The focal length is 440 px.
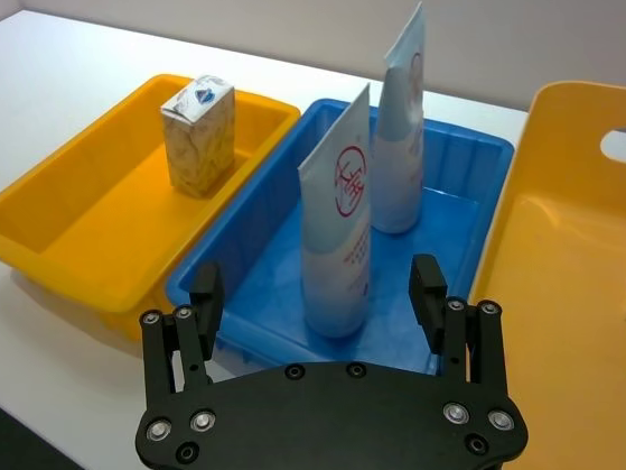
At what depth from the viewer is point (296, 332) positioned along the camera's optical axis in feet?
1.096

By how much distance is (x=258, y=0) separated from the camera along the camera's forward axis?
1.779 feet

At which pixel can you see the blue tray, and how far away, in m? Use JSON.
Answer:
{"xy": [466, 215], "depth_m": 0.395}

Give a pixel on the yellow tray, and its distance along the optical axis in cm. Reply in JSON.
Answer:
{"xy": [84, 223], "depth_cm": 40.4}

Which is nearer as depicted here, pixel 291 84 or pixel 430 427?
pixel 430 427

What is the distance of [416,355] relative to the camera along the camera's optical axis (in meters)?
0.320

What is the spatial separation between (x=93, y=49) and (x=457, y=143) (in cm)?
55.8

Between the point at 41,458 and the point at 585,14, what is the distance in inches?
46.85

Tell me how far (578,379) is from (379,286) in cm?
14.7

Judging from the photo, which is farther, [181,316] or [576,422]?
[576,422]

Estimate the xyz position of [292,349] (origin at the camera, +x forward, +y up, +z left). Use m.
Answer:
(0.261, -0.067, 0.012)

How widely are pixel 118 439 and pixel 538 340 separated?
0.297m

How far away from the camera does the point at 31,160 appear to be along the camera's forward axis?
47.5cm

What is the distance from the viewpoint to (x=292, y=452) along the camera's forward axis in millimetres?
107

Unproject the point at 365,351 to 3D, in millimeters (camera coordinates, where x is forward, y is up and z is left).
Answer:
(321, -83, -38)

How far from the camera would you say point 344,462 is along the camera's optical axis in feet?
0.343

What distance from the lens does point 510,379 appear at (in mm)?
300

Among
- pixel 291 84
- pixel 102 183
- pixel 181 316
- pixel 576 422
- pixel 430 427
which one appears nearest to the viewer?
pixel 430 427

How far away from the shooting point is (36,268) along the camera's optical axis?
0.975ft
